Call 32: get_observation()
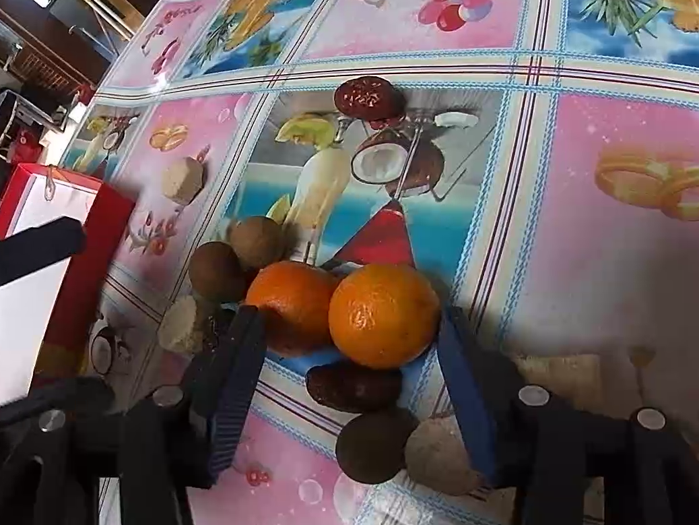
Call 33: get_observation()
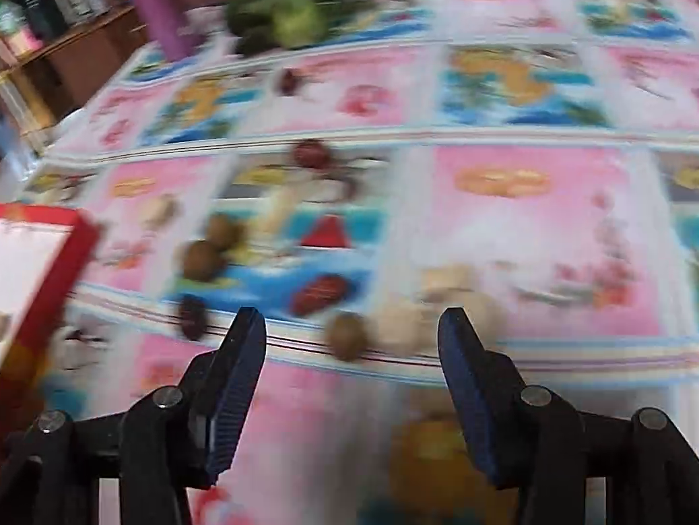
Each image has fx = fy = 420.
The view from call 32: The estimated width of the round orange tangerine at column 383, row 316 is 1.2 inches.
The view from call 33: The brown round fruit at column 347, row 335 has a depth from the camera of 6.5 inches.
